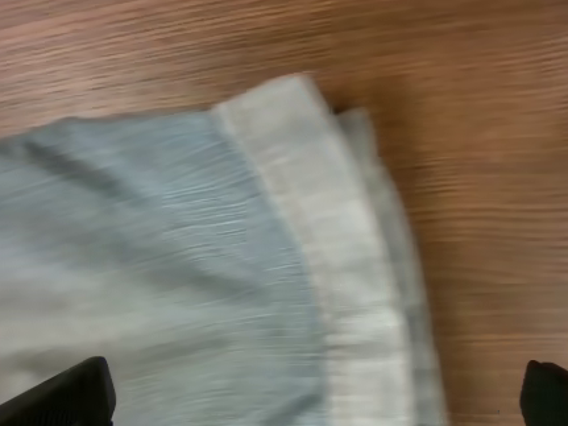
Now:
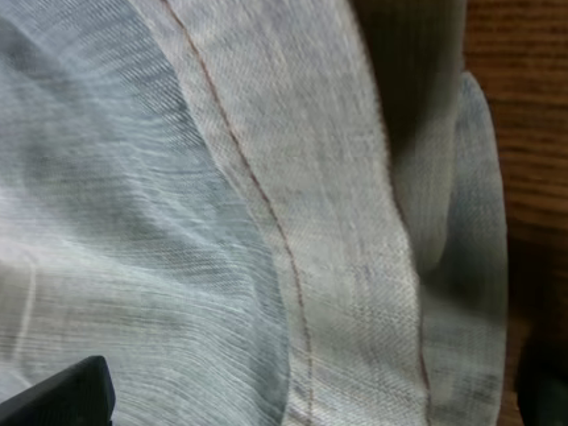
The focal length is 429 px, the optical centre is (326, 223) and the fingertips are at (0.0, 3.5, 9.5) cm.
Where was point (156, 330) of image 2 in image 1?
[199, 353]
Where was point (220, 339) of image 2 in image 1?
[260, 338]
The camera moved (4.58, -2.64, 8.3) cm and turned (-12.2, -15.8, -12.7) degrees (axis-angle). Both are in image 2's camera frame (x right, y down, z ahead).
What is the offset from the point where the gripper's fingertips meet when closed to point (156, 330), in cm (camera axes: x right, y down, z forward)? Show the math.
In image 1: (199, 353)
Lens distortion: small
Corrected for the turn = (199, 353) rotated by (12.2, 15.8, 12.7) degrees = (309, 239)
Parallax in x = 309 - 156 = 153 px
Pixels from centre = 309 - 326 = -17 px
Depth = (focal length · move right - pixels from centre · move ahead) / parallax = (429 · 4.58 - (-17) · 8.3) / 153 = (1964.82 - (-141.1)) / 153 = 2105.92 / 153 = 13.8 cm
Right of the camera = (x - centre x) · depth / focal length = (156 - 326) · 13.8 / 429 = -5.5 cm
Down from the camera = (y - centre y) · depth / focal length = (330 - 223) · 13.8 / 429 = 3.4 cm
From the fingertips = (right, down, depth) - fingertips = (-5.5, 3.4, 13.8) - (0.0, 3.5, 9.5) = (-5.5, -0.1, 4.3) cm
Is that point where the fingertips would close? no
